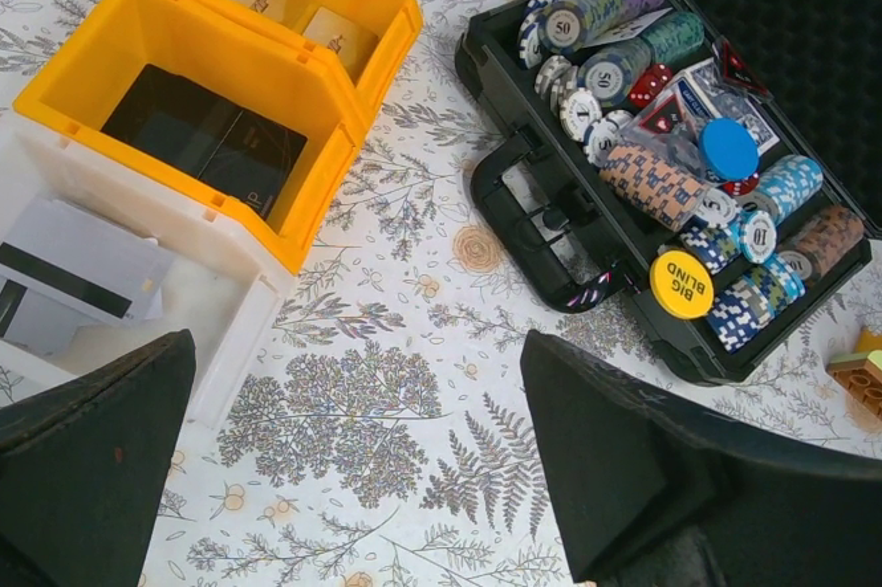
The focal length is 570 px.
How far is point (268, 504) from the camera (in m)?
0.35
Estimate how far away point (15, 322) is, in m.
0.34
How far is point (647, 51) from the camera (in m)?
0.45
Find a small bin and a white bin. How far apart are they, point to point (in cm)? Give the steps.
Small bin: pixel (150, 27), depth ≈ 37.9 cm
White bin: pixel (228, 285), depth ≈ 38.4 cm
Difference across the image ≈ 18.1 cm
Depth difference = 38.4 - 37.9 = 0.5 cm
Distance = √(difference across the image² + depth difference²) = √(18.1² + 0.5²) = 18.1 cm
